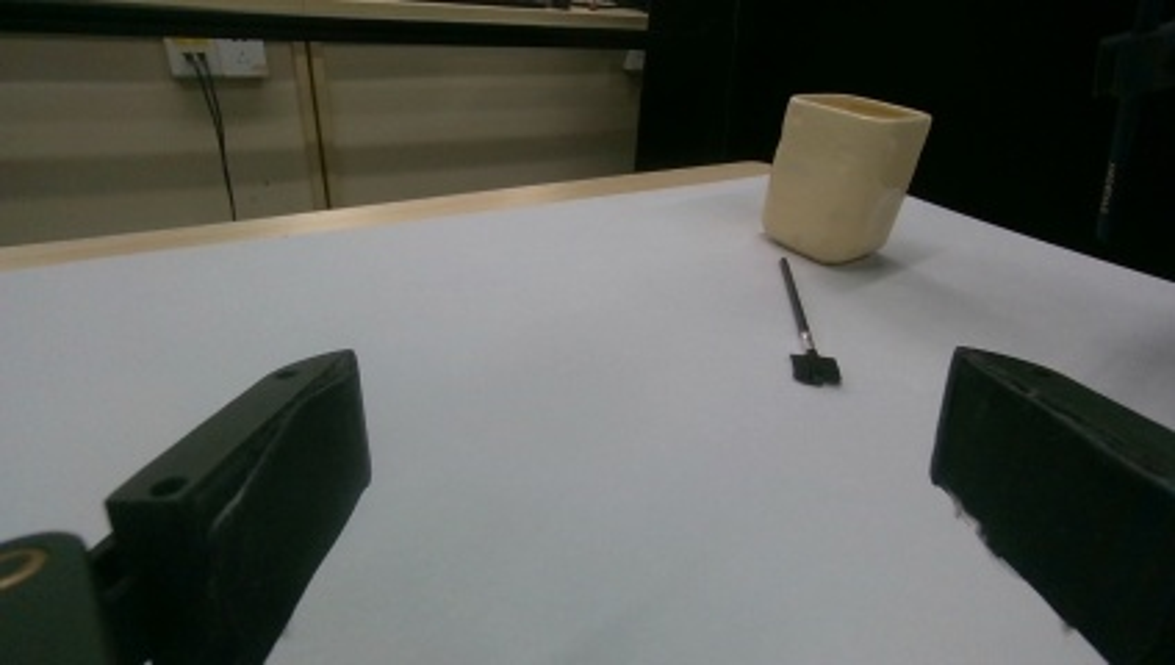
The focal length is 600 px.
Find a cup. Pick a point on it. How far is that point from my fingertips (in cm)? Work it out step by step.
Where the fingertips would meet: at (639, 373), depth ~ 11.4 cm
Cup: at (843, 173), depth ~ 42.0 cm
Forward = object depth - fingertip depth = 42.0 - 11.4 = 30.6 cm
Right of the fingertips ~ 16.9 cm
Down from the fingertips ~ -12.0 cm
Distance = sqrt(forward**2 + right**2 + down**2) = sqrt(30.6**2 + 16.9**2 + (-12.0)**2) = 37.0 cm
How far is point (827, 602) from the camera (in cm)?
20.5
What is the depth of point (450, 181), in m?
1.624
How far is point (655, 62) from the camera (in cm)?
137.6
